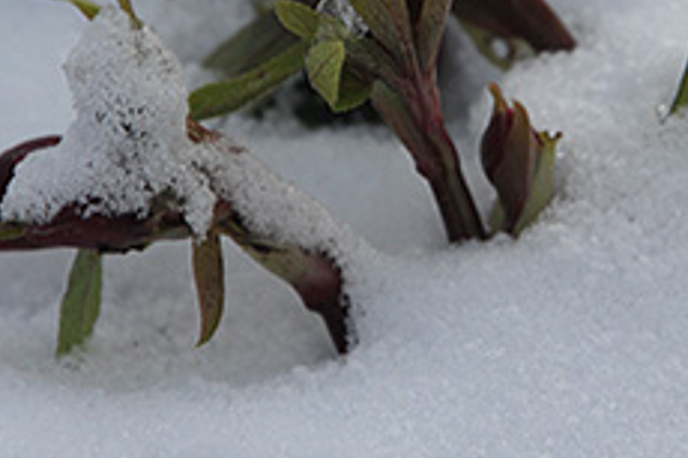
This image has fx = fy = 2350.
The z-distance from the camera to the red hellebore bud near (64,229) is 365 millimeters.
The clump of snow near (118,136) and pixel (258,351) sit about 58 millimeters from each other.
Pixel (387,345) and the red hellebore bud near (64,229) are 58 millimeters apart.
Between pixel (381,202) and pixel (617,303), the distance is 60 millimeters.
Pixel (381,202) has a depth from the camera of 431 millimeters.
The camera sees pixel (387,345) at a depth of 388 millimeters.
In camera coordinates, the clump of snow near (118,136) has a depth of 368 millimeters.
